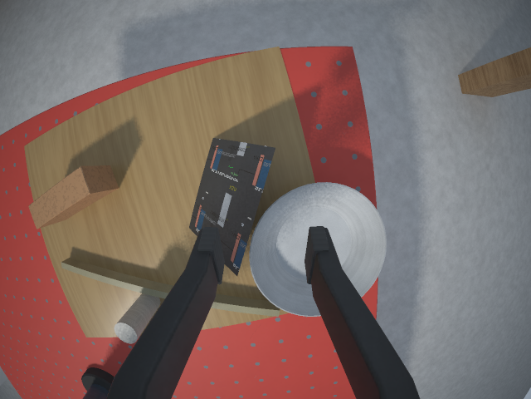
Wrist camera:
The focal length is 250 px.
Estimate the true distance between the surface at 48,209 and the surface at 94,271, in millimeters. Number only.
102
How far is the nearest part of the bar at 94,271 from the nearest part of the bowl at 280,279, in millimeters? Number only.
21
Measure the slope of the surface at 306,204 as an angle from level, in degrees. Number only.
49
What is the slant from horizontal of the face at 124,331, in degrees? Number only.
0
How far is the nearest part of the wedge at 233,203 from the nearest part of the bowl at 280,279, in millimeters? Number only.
5
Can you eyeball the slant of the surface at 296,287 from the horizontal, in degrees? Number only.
50
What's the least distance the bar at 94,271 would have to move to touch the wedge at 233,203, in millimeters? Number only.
69
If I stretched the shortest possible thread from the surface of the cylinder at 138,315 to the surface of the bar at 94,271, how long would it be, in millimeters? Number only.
6
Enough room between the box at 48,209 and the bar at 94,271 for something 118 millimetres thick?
No.
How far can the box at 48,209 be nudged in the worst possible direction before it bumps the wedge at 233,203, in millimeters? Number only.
98
